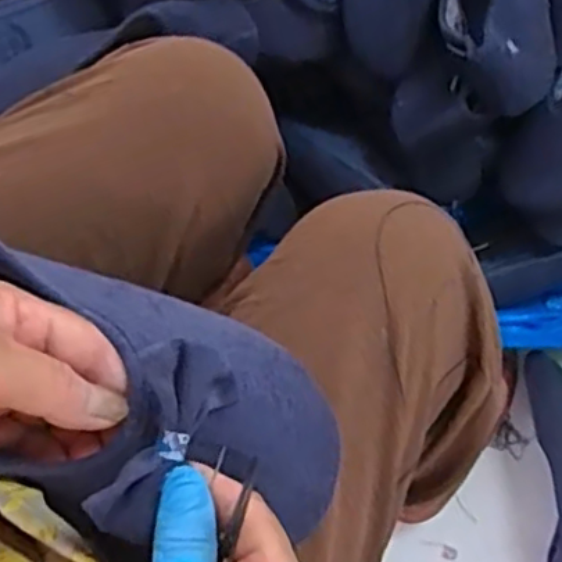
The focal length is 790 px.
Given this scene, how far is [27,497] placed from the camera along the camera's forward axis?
0.30 metres

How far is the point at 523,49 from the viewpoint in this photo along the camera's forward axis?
0.65m

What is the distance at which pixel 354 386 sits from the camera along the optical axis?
1.156 ft

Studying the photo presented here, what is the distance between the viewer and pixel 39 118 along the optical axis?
0.39 metres

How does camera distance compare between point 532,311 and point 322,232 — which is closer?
point 322,232

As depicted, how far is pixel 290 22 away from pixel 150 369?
518 millimetres

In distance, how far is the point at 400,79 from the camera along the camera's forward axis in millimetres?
731

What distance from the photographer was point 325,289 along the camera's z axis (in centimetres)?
36.8

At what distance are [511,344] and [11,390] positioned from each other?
0.61 m

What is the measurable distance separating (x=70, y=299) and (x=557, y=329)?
1.983ft

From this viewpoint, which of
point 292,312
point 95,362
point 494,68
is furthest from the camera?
point 494,68

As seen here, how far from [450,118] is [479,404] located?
0.34m

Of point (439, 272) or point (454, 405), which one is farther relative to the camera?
point (454, 405)

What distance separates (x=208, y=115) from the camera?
1.302 ft

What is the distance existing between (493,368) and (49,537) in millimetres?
240

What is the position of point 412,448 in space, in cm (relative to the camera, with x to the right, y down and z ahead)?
(6.3, 8.0, 37.5)

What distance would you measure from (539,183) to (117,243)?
0.48 metres

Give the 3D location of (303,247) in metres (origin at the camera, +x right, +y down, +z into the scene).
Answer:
(0.011, -0.016, 0.388)

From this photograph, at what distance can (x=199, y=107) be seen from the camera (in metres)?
0.40

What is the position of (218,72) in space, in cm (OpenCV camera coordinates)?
(-3.2, -10.6, 40.9)

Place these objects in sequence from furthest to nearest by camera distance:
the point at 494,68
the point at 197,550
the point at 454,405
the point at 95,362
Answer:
the point at 494,68
the point at 454,405
the point at 95,362
the point at 197,550

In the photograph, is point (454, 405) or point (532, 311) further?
point (532, 311)

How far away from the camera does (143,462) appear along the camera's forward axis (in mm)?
280
